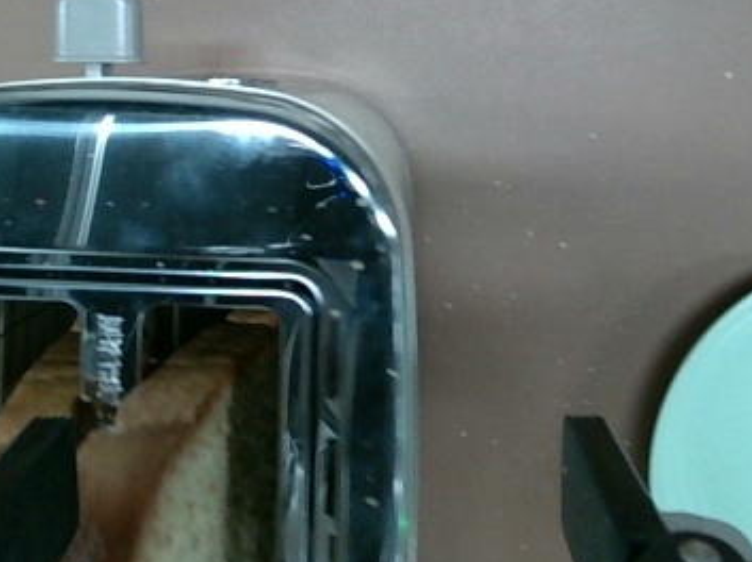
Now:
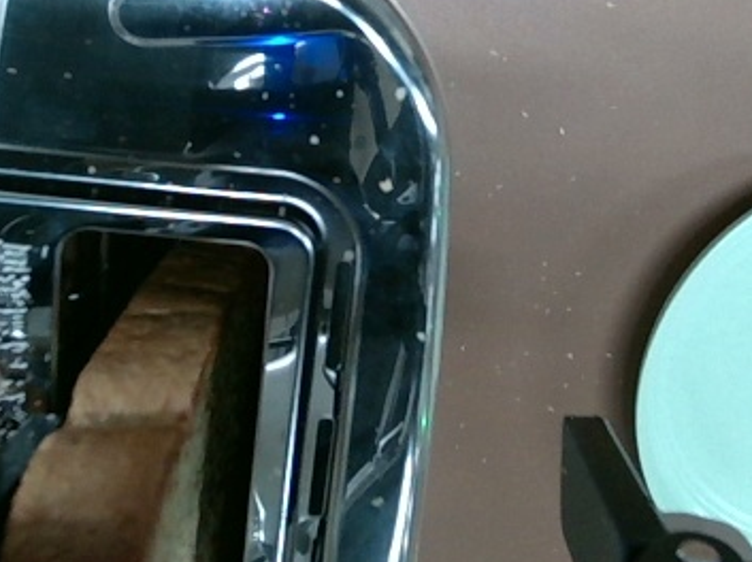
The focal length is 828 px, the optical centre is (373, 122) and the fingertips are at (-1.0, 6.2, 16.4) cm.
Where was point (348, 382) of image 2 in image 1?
[344, 408]
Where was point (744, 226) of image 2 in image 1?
[733, 317]
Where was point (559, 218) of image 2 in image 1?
[568, 320]
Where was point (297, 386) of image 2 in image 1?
[306, 412]
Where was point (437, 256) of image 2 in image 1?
[404, 319]
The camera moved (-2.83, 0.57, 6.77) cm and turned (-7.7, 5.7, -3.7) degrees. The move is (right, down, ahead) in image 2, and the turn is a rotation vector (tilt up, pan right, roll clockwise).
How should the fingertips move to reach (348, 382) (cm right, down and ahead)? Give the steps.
Match in image 1: (344, 408)
Lens distortion: small
Without the rotation = (344, 408) rotated by (7.7, -5.7, 3.7) degrees = (249, 285)
Parallax in x = 249 - 348 = -99 px
Pixels from centre = 249 - 373 = -124 px
Depth = (focal length × move right - pixels from centre × move ahead) / parallax = (828 × (-2.83) - (-124) × 6.77) / (-99) = (-2343.24 - (-839.48)) / (-99) = -1503.76 / (-99) = 15.2 cm
Right of the camera = (x - centre x) × depth / focal length = (348 - 373) × 15.2 / 828 = -0.5 cm
Down from the camera = (y - centre y) × depth / focal length = (382 - 122) × 15.2 / 828 = 4.8 cm
From the fingertips = (right, down, depth) - fingertips = (-0.5, 4.8, 15.2) - (-1.0, 6.2, 16.4) = (0.5, -1.4, -1.2) cm
Between the fingers? maybe
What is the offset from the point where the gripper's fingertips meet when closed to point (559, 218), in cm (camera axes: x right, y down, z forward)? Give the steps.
Match in image 1: (568, 320)
Lens distortion: small
Without the rotation = (568, 320) rotated by (7.7, -5.7, 3.7) degrees = (470, 212)
Parallax in x = 470 - 559 = -89 px
Pixels from centre = 470 - 373 = 97 px
Depth = (focal length × move right - pixels from centre × move ahead) / parallax = (828 × (-2.83) - 97 × 6.77) / (-89) = (-2343.24 - 656.69) / (-89) = -2999.93 / (-89) = 33.7 cm
Right of the camera = (x - centre x) × depth / focal length = (559 - 373) × 33.7 / 828 = 7.6 cm
Down from the camera = (y - centre y) × depth / focal length = (218 - 122) × 33.7 / 828 = 3.9 cm
From the fingertips = (right, down, depth) - fingertips = (7.6, 3.9, 33.7) - (-1.0, 6.2, 16.4) = (8.6, -2.3, 17.3) cm
Between the fingers? no
